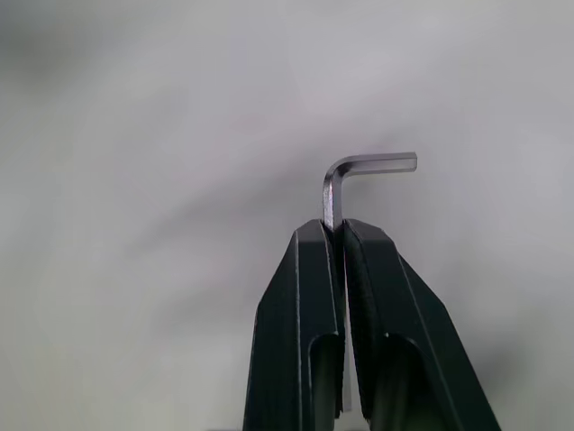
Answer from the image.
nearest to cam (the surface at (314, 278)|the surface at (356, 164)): surface at (314, 278)
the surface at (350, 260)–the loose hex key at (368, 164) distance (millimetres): 33
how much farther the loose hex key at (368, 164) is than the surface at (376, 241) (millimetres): 24
